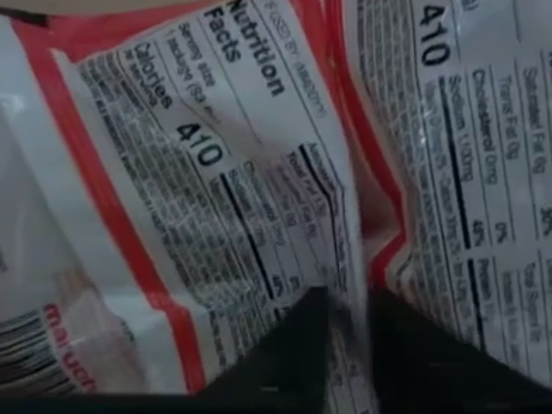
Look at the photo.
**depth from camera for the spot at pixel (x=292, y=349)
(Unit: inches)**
The spot at pixel (x=292, y=349) sits about 2.7 inches away.

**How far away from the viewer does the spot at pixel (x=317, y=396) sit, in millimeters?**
The depth is 70 millimeters.

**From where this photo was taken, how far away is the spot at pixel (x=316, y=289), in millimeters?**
Somewhere near 98 millimeters.

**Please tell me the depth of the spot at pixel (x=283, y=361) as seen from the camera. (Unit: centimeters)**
Approximately 6.6 centimeters.

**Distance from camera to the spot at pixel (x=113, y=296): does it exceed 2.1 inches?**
Yes.

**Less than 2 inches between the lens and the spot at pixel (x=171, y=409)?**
Yes.

